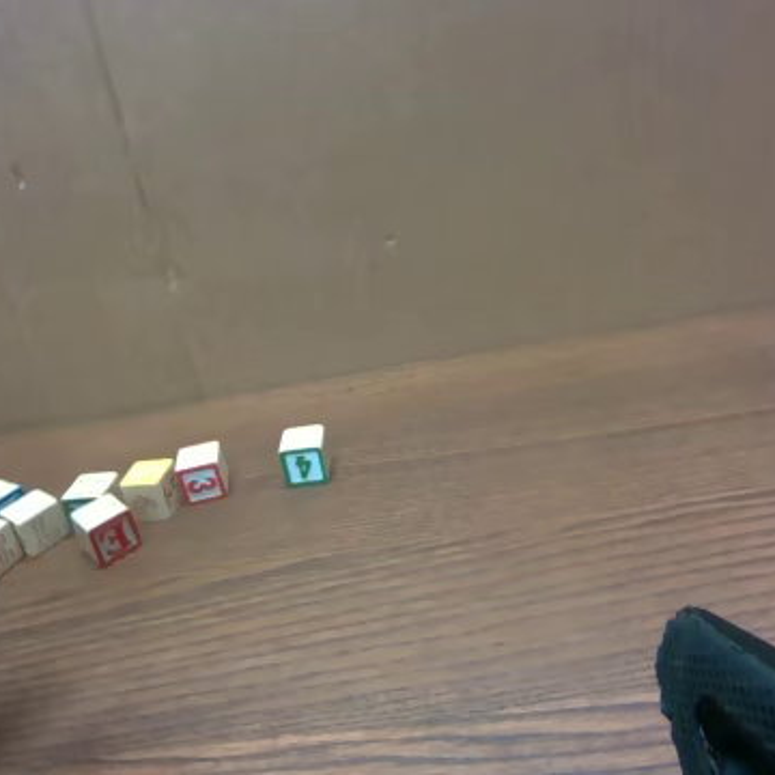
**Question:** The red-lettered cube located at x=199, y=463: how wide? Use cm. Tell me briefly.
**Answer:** Around 3.6 centimetres across.

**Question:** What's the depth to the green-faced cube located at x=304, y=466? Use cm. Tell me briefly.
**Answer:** Roughly 47.6 centimetres from the viewpoint.

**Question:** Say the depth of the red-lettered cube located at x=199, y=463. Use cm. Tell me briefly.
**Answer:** 47.9 centimetres.

